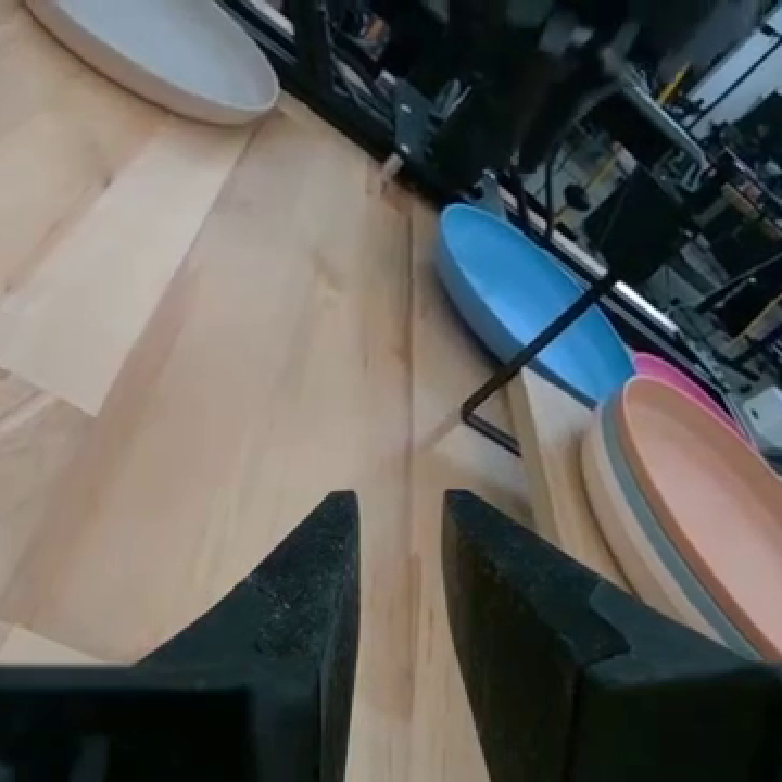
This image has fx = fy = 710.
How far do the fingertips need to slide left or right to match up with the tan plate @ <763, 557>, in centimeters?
right 19.8

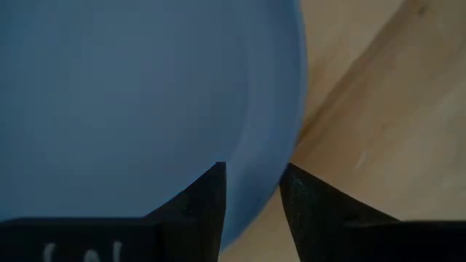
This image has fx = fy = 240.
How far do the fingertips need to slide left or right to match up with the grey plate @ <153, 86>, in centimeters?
left 5.3

